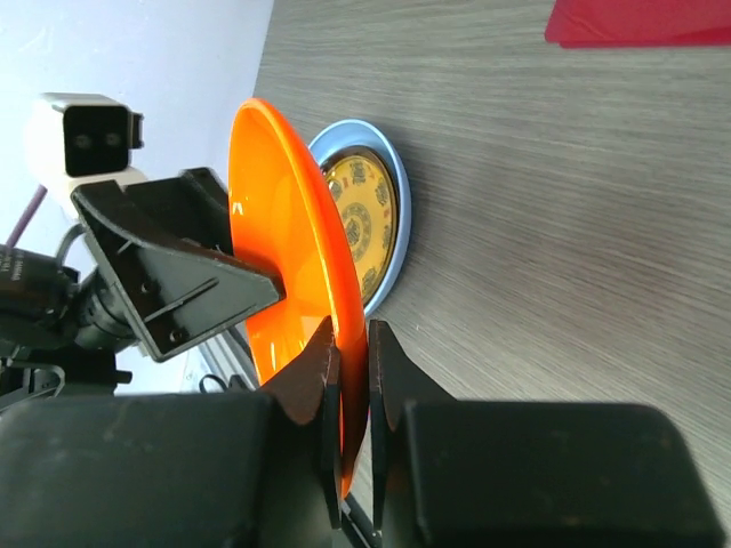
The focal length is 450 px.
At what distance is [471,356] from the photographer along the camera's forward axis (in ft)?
1.020

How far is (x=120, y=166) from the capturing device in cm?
27.1

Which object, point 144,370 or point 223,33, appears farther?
point 144,370

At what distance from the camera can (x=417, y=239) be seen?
0.363 metres

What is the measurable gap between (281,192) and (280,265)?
0.037 m

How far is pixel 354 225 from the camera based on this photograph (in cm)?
40.4

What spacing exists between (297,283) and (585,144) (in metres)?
0.185

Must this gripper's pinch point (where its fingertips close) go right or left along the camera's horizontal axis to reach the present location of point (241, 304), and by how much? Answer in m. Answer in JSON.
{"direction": "left", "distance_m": 0.058}

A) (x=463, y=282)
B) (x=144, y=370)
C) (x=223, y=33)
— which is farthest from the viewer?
(x=144, y=370)

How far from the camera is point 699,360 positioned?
20.6cm

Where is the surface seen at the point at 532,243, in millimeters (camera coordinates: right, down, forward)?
(104, -19, 279)

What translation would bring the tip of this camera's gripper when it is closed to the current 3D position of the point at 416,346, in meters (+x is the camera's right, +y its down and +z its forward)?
(0.042, 0.040, 0.205)

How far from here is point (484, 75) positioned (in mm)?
319

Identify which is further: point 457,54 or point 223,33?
point 223,33

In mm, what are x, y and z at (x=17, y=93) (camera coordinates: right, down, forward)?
(-426, -220, 539)

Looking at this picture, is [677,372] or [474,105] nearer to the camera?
[677,372]

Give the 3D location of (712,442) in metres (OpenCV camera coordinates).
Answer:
(0.155, 0.076, 0.199)

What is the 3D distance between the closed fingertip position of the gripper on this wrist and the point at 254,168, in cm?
9.1

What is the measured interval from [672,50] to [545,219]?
104mm

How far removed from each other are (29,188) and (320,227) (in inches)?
25.42

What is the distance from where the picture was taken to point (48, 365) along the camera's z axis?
0.983 feet

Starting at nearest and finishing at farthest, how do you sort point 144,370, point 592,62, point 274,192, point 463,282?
point 274,192
point 592,62
point 463,282
point 144,370

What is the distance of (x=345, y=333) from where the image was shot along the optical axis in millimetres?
110

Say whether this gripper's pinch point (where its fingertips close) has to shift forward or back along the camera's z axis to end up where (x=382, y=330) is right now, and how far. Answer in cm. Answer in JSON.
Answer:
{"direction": "back", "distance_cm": 2.4}

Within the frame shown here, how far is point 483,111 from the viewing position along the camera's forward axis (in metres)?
0.318

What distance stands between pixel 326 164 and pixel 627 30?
0.878ft

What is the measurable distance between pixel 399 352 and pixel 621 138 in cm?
20.8
